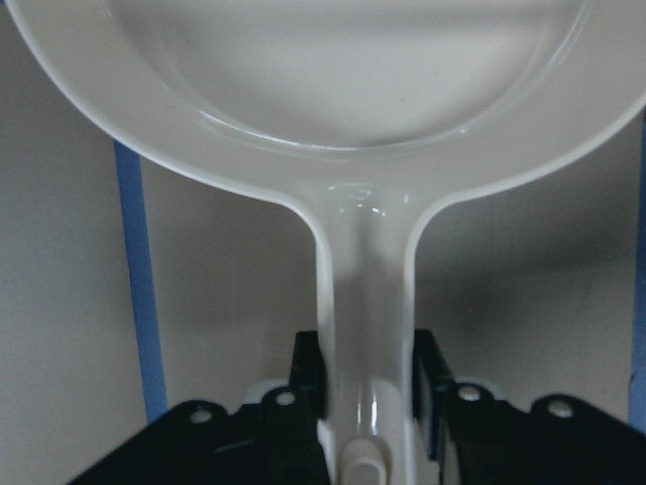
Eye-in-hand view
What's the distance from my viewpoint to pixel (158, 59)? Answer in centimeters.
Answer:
17.6 centimeters
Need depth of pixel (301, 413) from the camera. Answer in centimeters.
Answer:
10.6 centimeters
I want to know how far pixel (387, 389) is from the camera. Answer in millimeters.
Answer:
142 millimeters
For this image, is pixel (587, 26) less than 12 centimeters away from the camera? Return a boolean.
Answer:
False
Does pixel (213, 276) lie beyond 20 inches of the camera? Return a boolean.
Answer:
False
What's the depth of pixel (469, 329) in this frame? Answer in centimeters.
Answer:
22.6 centimeters
